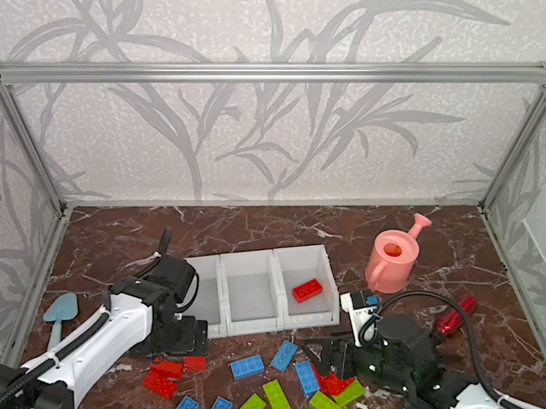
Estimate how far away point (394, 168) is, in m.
1.198
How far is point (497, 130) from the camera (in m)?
1.108
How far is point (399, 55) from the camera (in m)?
0.958
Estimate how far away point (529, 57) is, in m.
0.956
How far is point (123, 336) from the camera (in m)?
0.569
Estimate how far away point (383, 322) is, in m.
0.680
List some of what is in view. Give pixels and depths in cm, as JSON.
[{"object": "pink toy watering can", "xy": [390, 264], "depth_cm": 97.2}]
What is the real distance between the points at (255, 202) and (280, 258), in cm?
28.7
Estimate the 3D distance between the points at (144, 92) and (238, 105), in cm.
21.5
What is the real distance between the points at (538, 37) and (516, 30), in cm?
5.1
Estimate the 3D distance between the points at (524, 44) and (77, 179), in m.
1.096
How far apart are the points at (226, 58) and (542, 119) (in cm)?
72.8
